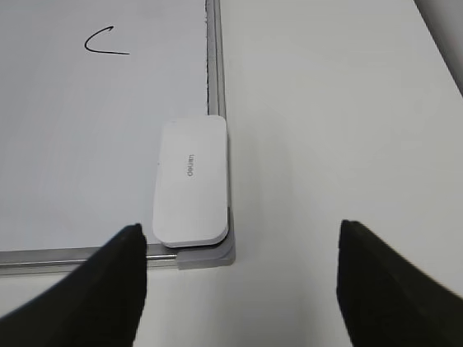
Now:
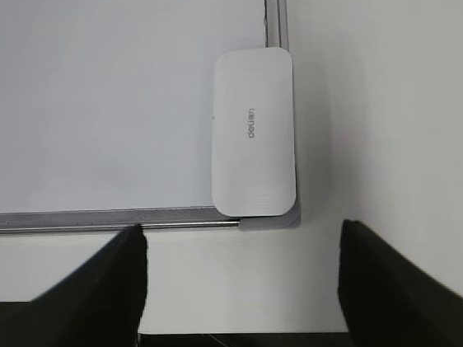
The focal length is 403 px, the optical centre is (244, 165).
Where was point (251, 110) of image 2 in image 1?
[191, 156]
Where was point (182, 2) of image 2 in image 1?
[139, 90]
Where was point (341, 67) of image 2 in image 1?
[269, 137]
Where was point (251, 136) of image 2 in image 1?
[190, 174]
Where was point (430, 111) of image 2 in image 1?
[341, 170]
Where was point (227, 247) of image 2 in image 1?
[164, 285]
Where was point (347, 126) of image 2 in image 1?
[275, 181]
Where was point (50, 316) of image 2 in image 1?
on the gripper
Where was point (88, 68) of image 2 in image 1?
[50, 135]
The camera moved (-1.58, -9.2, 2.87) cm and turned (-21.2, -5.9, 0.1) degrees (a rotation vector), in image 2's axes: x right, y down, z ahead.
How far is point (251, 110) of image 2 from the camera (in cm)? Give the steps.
Same point in image 1: (191, 156)
Lens distortion: small
Without the rotation = (191, 156) rotated by (21.2, 5.9, -0.1) degrees = (231, -1)
Disparity in y = -1 - 110 = -111 px
Pixels from centre = -1 - 165 = -166 px
Depth = (focal length × move down - pixels from centre × move ahead) / disparity = (403 × (-9.2) - (-166) × 2.87) / (-111) = (-3707.6 - (-476.42)) / (-111) = -3231.18 / (-111) = 29.1 cm
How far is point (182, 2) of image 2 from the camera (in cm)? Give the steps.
Same point in image 1: (139, 90)
Lens distortion: small
Without the rotation = (139, 90) rotated by (21.2, 5.9, -0.1) degrees = (170, -80)
Disparity in y = -80 - 2 = -82 px
Pixels from centre = -80 - 165 = -245 px
Depth = (focal length × move down - pixels from centre × move ahead) / disparity = (403 × (-9.2) - (-245) × 2.87) / (-82) = (-3707.6 - (-703.15)) / (-82) = -3004.45 / (-82) = 36.6 cm
